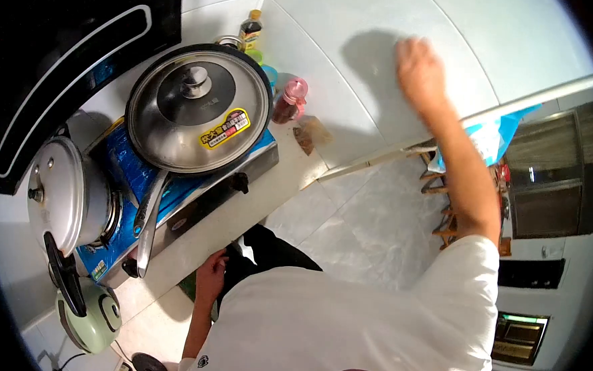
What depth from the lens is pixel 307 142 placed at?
2.274 feet

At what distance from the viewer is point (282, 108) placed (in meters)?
0.657

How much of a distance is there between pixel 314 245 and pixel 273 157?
3.372ft

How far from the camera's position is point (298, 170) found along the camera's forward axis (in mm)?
697

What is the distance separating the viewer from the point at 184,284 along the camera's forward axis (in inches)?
20.54

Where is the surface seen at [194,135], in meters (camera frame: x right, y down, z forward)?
(-0.228, -0.111, 0.409)

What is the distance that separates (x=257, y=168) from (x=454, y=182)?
49.0 centimetres

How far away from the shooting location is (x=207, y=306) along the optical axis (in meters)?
0.393

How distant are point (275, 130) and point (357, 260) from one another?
135.5 cm

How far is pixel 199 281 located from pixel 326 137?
1.763 ft

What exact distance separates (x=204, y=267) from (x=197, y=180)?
21.8 centimetres

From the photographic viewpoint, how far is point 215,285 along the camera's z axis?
0.434 metres

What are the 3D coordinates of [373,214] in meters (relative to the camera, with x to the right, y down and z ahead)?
(0.663, 0.245, 1.671)

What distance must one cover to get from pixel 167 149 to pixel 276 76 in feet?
1.364

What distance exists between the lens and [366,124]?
0.482 m

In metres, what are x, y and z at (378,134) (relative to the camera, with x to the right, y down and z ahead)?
(0.202, -0.127, 0.473)

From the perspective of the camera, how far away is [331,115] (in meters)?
0.579

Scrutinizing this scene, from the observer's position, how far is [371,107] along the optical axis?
17.66 inches
